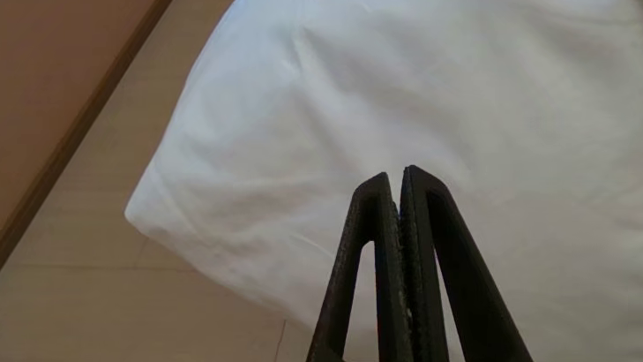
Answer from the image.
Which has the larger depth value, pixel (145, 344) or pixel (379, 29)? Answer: pixel (145, 344)
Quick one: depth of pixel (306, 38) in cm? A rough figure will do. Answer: 31
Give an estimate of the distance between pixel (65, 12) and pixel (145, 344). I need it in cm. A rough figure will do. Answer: 79
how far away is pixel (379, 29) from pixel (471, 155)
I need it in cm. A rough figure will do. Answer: 8
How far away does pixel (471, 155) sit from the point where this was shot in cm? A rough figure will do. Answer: 27
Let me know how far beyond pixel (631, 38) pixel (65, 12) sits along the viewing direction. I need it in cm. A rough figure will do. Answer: 108
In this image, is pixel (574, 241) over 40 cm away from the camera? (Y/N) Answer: N
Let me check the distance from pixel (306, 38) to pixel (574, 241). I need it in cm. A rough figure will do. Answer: 17
